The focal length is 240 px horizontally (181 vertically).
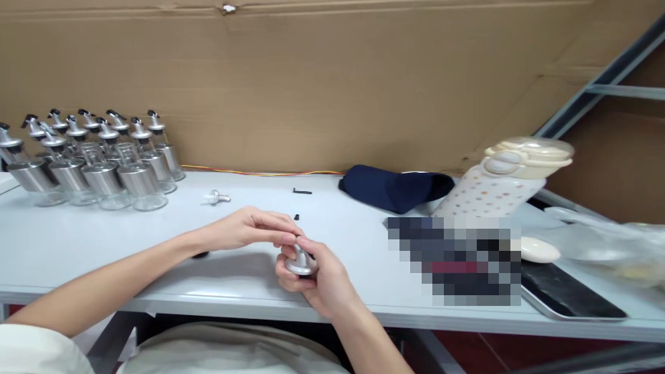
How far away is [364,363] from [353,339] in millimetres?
28

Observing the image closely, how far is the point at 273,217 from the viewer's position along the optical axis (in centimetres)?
25.4

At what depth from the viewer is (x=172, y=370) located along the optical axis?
251mm

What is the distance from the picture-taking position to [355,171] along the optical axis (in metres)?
0.53

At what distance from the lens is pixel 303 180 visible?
0.55 metres

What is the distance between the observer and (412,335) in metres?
0.43

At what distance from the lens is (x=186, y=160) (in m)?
0.49

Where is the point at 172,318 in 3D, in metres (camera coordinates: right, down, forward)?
(-0.313, 0.361, 0.392)

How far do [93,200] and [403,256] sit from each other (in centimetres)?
54.9

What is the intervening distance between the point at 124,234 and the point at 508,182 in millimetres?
590

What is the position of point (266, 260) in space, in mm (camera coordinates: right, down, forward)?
(-82, 125, 297)

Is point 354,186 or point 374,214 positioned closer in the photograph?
point 374,214

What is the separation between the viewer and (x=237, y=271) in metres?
0.27

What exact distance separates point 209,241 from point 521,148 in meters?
0.38

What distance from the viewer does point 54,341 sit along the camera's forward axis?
126mm

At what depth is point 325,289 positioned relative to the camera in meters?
0.23

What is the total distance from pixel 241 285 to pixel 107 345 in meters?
0.26

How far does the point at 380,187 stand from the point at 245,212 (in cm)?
30.4

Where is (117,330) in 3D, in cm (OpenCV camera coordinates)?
(-32.5, 30.3, 26.8)
